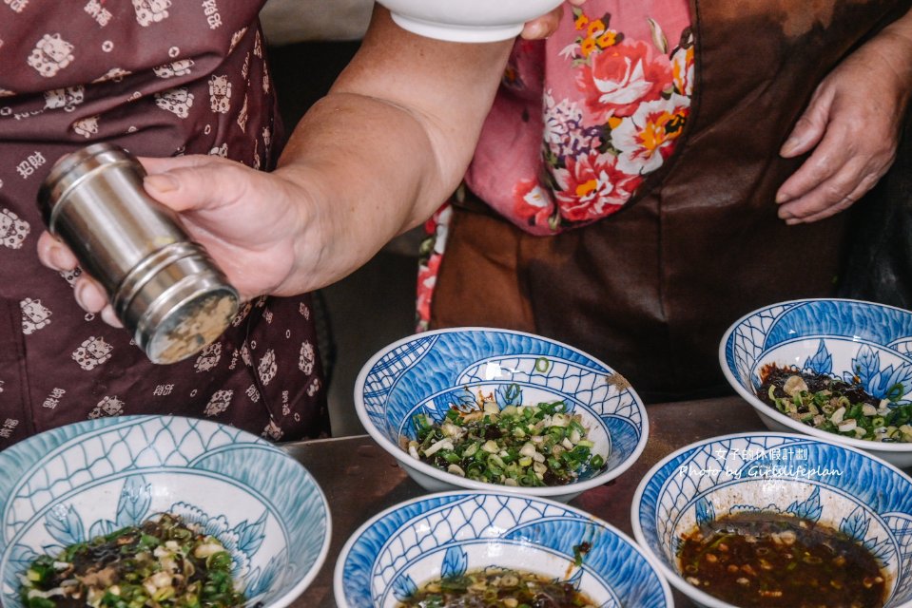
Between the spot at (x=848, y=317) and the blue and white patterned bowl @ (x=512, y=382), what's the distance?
24.4 cm
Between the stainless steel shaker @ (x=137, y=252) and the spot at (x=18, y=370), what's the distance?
22.3 cm
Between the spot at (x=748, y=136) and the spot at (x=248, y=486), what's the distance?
43.6 cm
